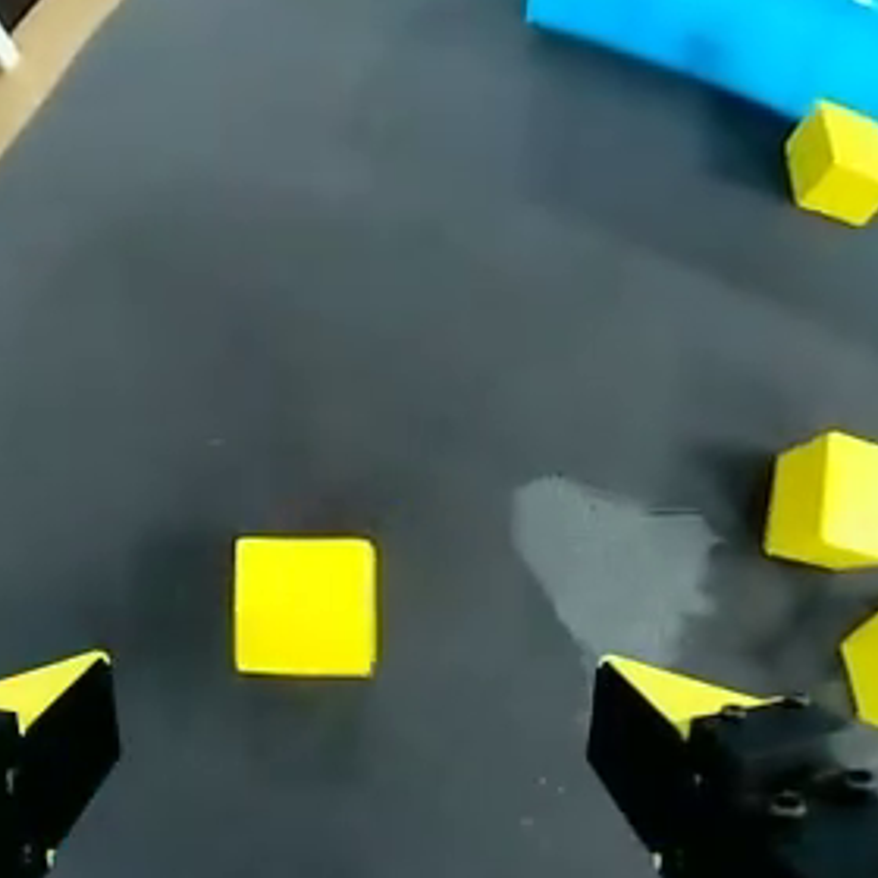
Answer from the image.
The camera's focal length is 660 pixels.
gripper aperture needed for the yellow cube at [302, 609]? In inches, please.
1.3 in
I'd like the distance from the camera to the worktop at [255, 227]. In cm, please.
20.3 cm
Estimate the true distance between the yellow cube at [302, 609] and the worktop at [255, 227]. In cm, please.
12.2 cm
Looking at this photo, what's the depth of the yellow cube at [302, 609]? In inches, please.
5.6 in
